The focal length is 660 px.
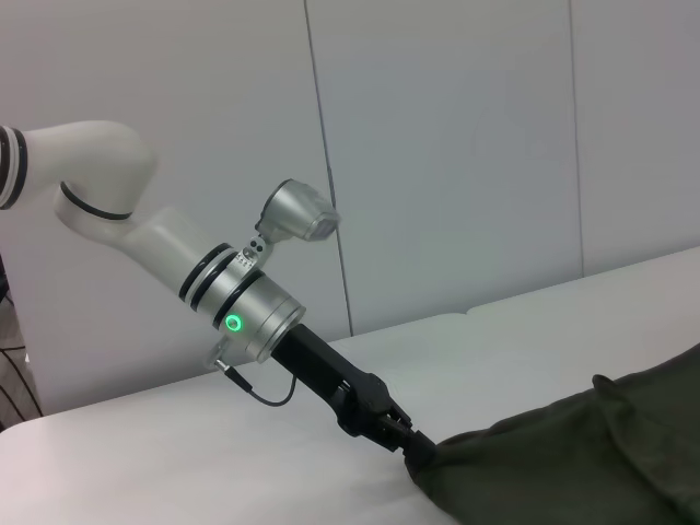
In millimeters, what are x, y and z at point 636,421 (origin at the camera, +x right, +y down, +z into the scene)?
(239, 135, 574)

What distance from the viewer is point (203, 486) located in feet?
1.90

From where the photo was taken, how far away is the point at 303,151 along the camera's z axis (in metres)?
0.83

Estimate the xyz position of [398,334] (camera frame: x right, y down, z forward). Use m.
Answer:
(0.056, 0.094, 0.881)

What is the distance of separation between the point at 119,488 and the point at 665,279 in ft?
2.49

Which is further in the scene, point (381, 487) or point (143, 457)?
point (143, 457)

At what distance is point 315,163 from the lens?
840mm

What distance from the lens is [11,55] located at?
27.58 inches

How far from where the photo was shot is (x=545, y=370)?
711mm

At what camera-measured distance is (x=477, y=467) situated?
53.4 cm

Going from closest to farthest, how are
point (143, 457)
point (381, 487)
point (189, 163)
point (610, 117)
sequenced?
point (381, 487) < point (143, 457) < point (189, 163) < point (610, 117)

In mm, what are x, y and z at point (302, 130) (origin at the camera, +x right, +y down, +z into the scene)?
(-67, -166, 824)

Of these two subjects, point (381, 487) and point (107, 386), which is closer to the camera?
point (381, 487)

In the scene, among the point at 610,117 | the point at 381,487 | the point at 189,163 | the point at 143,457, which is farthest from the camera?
the point at 610,117

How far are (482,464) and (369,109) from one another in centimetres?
48.0

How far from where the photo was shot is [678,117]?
102.2cm

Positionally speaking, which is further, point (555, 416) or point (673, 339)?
point (673, 339)

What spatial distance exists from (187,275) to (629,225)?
0.77m

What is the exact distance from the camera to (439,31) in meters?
0.85

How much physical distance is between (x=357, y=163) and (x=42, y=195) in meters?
0.37

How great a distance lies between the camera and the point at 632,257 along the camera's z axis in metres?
1.05

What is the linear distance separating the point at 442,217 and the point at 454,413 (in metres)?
0.35

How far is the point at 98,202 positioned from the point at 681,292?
739 millimetres
